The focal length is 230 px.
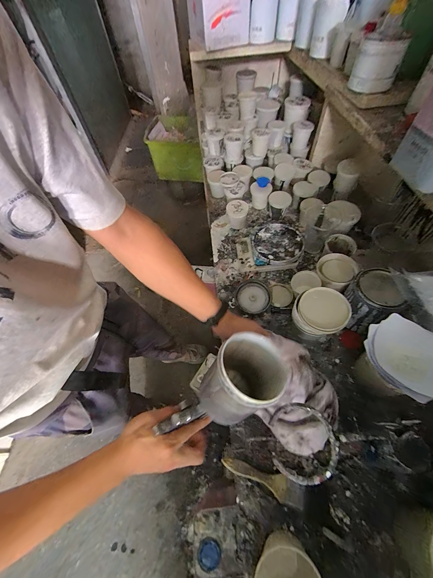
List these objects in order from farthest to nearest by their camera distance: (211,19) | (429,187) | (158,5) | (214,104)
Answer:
(158,5) > (214,104) > (211,19) > (429,187)

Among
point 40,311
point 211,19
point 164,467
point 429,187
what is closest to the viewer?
point 40,311

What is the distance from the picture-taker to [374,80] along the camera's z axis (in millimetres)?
559

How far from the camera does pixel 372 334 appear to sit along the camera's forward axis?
426mm

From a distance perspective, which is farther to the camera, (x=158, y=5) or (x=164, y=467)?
(x=158, y=5)

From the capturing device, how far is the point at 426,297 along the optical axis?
1.331 ft

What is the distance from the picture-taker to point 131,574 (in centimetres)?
84.2

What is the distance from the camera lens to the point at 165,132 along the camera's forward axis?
1506 millimetres

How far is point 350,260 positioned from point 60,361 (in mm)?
644

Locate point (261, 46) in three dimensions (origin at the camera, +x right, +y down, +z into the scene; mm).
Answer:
(162, -869, 815)

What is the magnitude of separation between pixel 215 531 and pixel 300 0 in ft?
4.729

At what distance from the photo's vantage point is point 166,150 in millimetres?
1493

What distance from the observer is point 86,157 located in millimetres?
253

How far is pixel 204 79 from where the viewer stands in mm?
970

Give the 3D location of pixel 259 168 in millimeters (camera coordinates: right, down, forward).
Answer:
(156, -443, 834)

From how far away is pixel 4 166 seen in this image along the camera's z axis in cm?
17.9

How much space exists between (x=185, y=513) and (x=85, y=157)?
1245 millimetres

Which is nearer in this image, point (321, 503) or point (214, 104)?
point (321, 503)

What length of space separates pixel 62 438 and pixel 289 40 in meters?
2.001

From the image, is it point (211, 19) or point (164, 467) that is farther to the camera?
point (211, 19)

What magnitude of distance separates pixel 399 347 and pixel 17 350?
587mm

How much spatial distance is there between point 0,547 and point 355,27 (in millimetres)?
1148

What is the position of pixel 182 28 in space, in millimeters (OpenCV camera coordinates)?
(-217, -1670, 1460)
